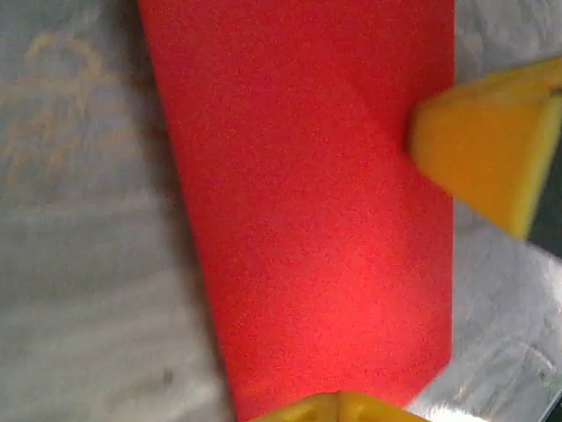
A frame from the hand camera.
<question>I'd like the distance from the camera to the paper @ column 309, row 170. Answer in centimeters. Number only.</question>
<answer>10.7</answer>
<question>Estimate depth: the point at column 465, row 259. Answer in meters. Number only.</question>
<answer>0.171</answer>
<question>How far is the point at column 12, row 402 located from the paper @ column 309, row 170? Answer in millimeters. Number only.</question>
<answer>70</answer>
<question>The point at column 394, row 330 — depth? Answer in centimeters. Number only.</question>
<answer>14.2</answer>
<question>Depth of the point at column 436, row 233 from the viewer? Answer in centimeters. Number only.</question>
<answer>14.8</answer>
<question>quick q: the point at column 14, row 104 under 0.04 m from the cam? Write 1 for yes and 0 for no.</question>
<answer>0</answer>
